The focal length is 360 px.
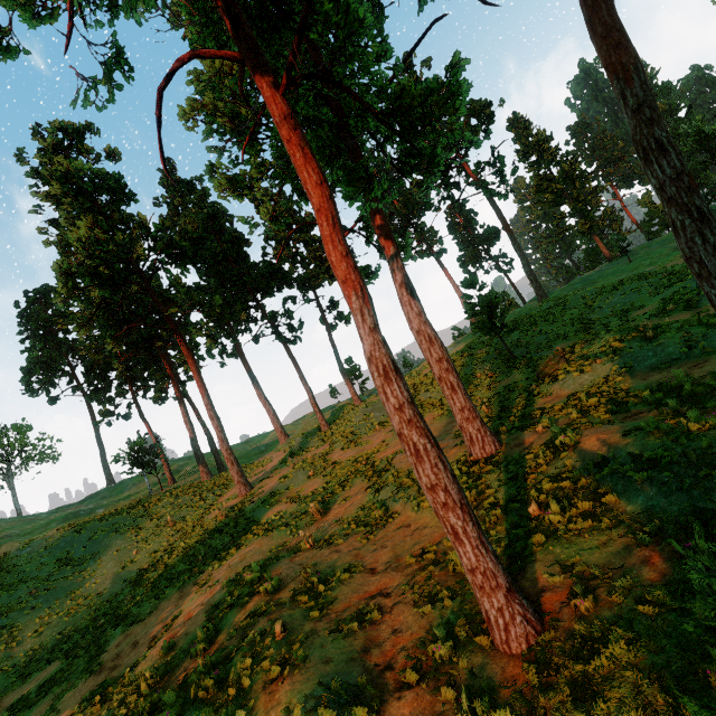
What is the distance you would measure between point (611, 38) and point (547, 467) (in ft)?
32.7

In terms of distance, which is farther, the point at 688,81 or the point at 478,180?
the point at 688,81

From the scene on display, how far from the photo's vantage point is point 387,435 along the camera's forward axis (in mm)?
22547

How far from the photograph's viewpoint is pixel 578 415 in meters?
11.7

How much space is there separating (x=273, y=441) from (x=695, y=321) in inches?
1627

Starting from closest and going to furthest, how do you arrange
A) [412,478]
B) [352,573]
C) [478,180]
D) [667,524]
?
[667,524] < [352,573] < [412,478] < [478,180]

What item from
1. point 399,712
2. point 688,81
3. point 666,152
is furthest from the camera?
point 688,81

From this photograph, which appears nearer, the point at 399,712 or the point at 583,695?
the point at 583,695

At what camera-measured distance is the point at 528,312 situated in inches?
1390

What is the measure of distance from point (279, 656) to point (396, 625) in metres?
2.51

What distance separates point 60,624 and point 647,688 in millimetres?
26005

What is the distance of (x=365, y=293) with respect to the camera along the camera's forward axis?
6367 mm

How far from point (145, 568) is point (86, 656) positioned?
22.2 ft

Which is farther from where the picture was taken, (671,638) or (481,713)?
(481,713)

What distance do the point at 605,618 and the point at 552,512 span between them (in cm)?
253

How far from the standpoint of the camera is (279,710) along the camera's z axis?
6027mm

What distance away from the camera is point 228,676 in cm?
751

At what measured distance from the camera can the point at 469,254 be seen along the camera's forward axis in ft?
183

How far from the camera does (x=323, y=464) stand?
22297mm

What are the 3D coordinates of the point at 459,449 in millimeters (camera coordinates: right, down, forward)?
(3772, 3396, 13336)

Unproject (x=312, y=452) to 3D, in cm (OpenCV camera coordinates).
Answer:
(-372, 777, 2942)

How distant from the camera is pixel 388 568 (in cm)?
951

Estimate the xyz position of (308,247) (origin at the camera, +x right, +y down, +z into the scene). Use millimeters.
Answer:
(-4763, -10543, 34250)
